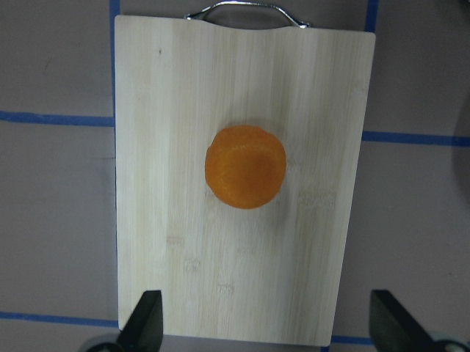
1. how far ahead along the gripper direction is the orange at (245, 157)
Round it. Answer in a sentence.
Only counting the approach direction, the orange at (245, 157) is forward of the fingertip plane by 10cm.
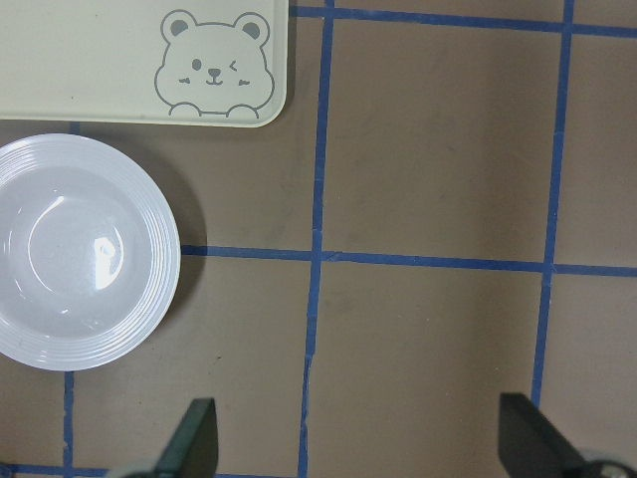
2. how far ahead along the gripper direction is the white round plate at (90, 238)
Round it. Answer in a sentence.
Only counting the approach direction, the white round plate at (90, 238) is forward of the fingertip plane by 30cm.
